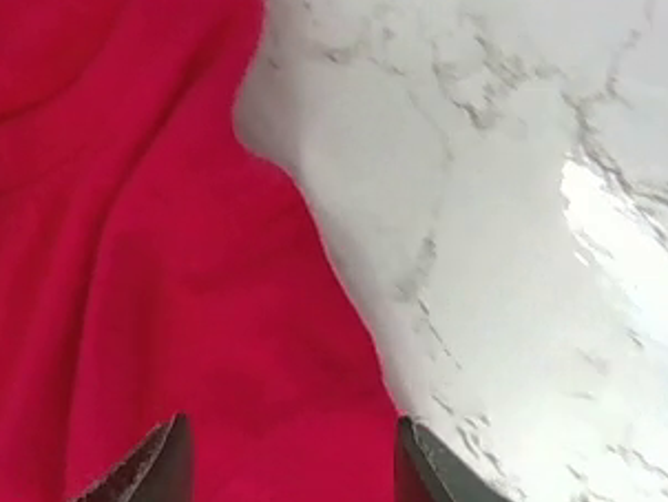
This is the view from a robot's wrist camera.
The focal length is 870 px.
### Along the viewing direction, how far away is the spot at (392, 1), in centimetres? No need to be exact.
19

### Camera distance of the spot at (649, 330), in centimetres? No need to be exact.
19

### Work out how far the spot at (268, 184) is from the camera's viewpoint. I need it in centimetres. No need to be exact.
20

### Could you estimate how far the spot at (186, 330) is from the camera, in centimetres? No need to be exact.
20

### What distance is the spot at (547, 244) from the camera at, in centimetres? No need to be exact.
19

